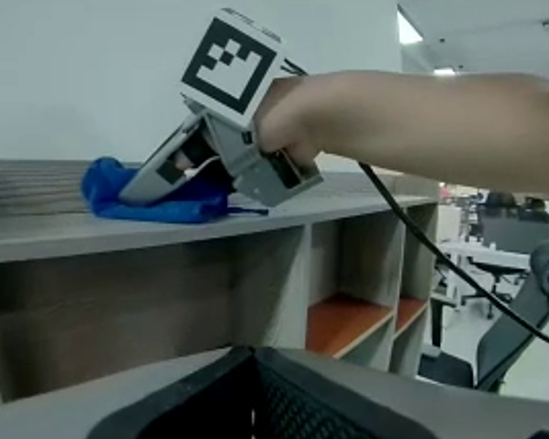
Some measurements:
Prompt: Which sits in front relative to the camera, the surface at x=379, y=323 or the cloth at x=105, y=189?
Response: cloth at x=105, y=189

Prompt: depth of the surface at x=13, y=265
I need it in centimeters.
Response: 24.1

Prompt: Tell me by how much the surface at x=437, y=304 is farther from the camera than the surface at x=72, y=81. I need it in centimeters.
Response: 124.1

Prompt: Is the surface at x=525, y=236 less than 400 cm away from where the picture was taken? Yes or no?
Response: Yes

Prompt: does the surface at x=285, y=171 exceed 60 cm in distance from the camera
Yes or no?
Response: No

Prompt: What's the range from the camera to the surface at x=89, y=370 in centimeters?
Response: 30.6

